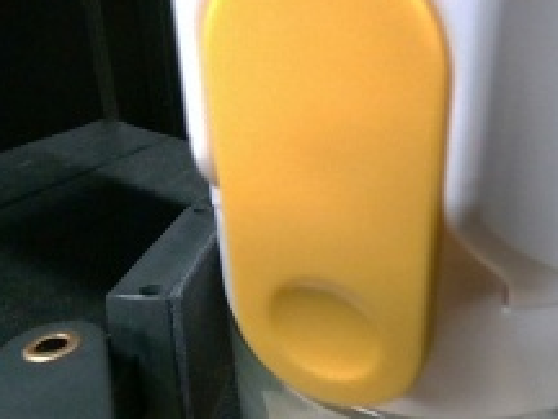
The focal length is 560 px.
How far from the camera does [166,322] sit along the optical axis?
0.237 ft

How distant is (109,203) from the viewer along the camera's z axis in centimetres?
60.2

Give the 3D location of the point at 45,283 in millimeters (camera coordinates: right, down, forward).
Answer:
(-182, 58, 482)

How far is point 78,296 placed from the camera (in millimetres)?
466

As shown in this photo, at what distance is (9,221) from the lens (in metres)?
0.58

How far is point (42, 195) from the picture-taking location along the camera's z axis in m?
0.62

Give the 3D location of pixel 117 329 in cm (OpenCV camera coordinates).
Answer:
(-1.9, 1.5, 7.4)

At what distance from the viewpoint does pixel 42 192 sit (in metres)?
0.63

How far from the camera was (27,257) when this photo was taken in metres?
0.52

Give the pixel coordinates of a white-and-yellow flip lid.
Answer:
(432, 140)

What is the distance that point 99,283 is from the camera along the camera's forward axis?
478 mm
